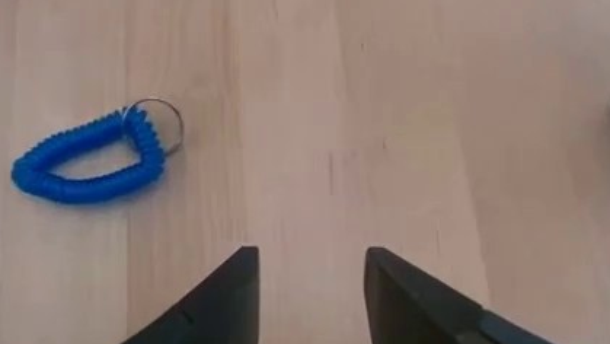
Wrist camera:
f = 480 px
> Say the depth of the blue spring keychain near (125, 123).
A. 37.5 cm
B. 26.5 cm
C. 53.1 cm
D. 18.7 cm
D
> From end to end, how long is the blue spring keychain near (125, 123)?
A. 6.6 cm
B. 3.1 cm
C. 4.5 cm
A
